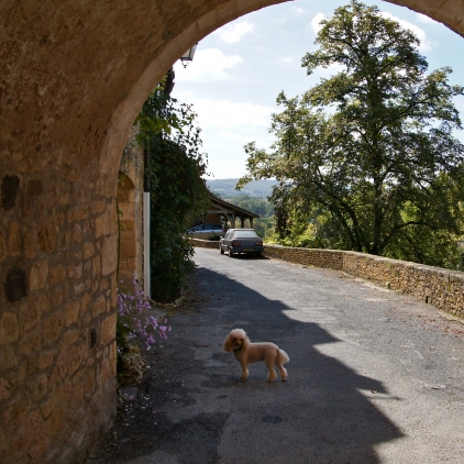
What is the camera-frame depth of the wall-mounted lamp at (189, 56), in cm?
880.5
